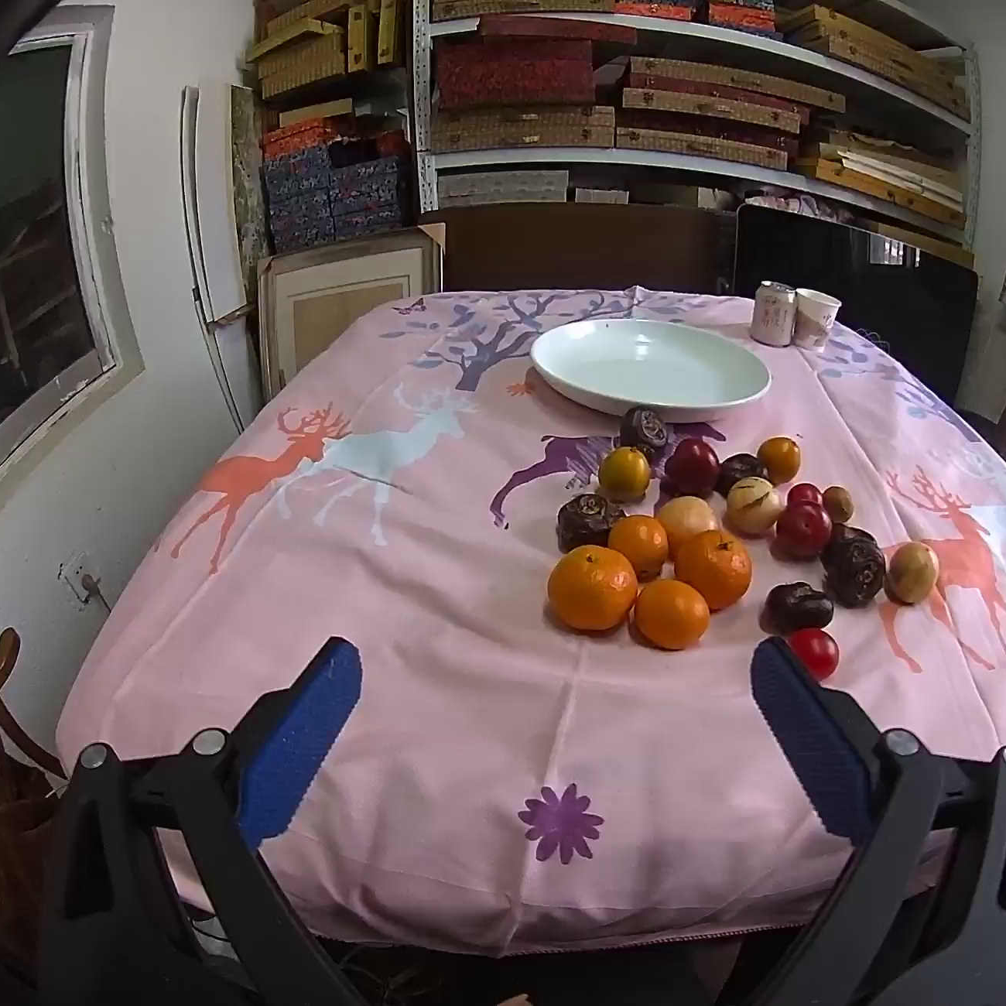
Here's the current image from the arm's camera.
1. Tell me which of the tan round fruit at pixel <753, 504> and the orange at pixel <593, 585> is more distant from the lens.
The tan round fruit is the farther one.
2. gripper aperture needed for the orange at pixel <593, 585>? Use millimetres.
I'd say 47 millimetres.
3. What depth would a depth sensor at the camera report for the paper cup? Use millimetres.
Approximately 577 millimetres.
